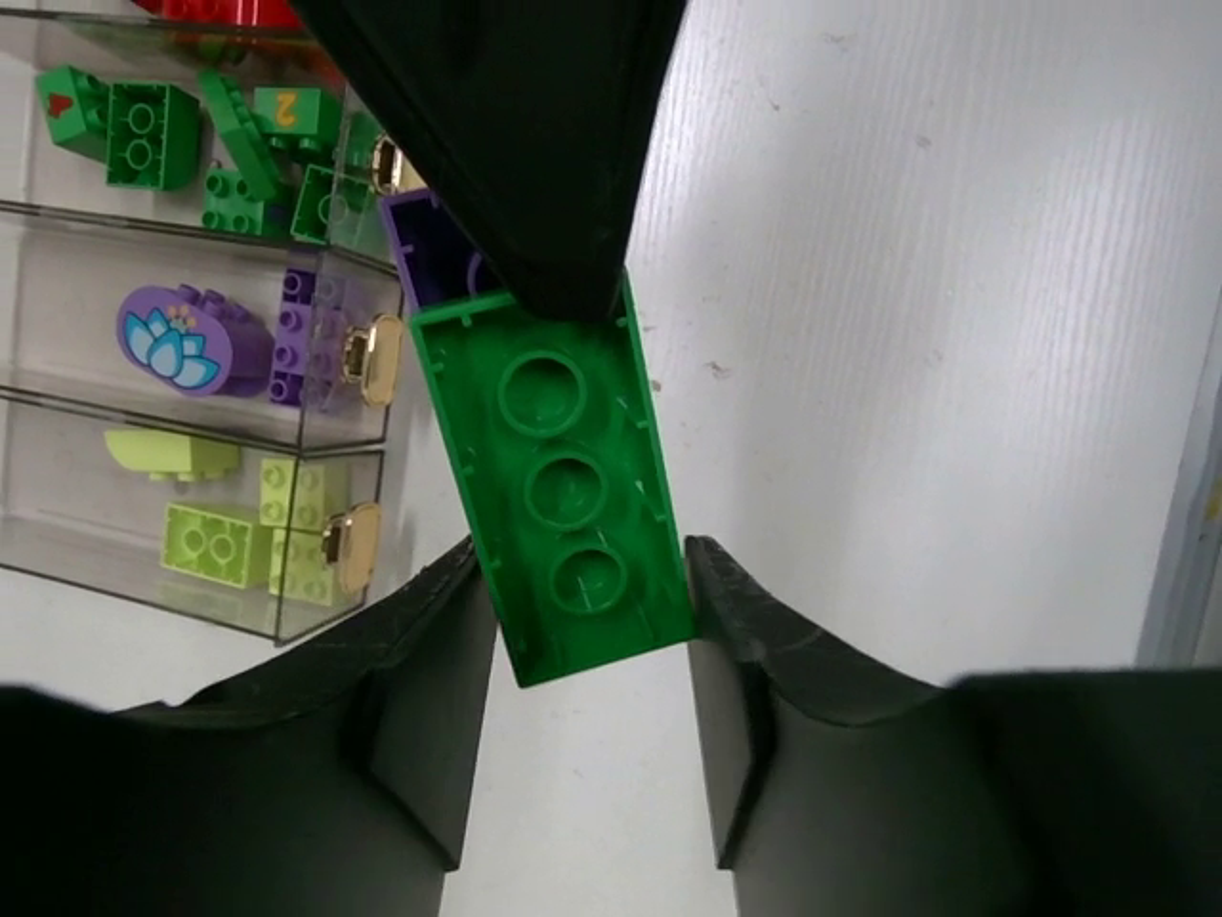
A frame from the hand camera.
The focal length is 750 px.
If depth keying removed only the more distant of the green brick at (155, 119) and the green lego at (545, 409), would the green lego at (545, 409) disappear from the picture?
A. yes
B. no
B
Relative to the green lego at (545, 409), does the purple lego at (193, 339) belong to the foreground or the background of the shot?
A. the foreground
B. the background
B
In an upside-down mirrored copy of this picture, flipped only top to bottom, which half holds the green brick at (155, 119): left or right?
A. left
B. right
A
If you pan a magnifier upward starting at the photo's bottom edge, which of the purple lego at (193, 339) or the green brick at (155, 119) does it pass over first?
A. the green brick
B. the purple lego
B
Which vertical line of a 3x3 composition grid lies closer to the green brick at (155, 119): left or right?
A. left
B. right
A
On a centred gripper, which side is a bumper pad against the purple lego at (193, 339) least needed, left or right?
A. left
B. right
B
